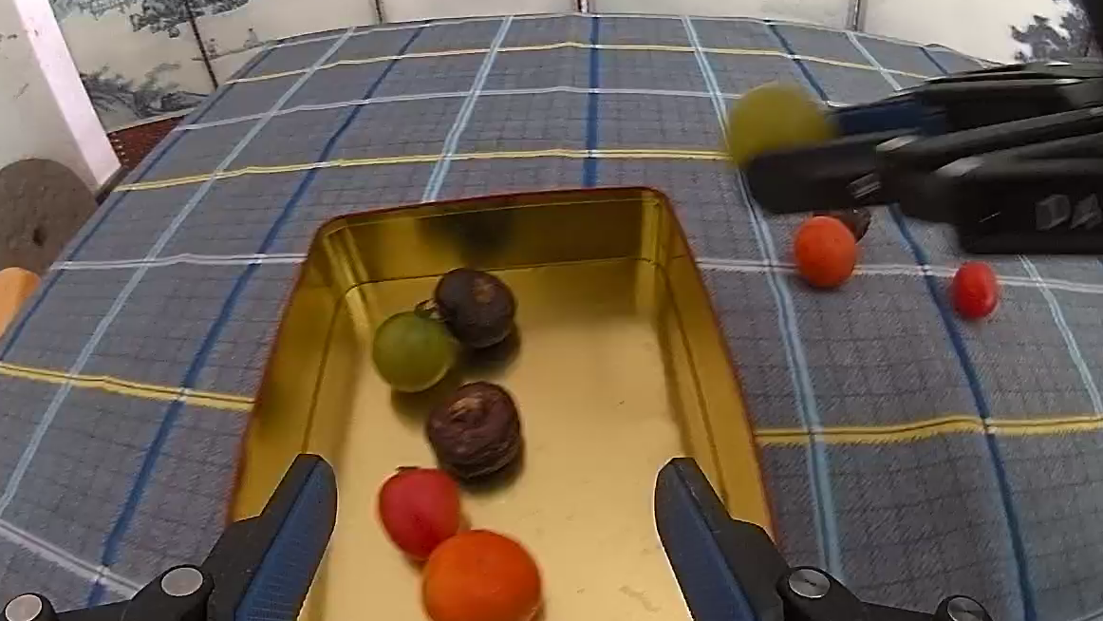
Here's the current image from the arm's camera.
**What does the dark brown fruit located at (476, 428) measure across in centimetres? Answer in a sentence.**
The dark brown fruit located at (476, 428) is approximately 3.6 cm in width.

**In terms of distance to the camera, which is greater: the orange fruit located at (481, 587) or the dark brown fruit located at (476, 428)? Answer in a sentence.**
Given the orange fruit located at (481, 587) and the dark brown fruit located at (476, 428), the farther one from the lens is the dark brown fruit.

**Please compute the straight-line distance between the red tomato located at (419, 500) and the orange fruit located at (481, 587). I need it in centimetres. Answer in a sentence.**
From the red tomato located at (419, 500) to the orange fruit located at (481, 587) it is 4.1 cm.

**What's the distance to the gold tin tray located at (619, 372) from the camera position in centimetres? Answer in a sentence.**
The z-distance from the camera to the gold tin tray located at (619, 372) is 25.7 cm.

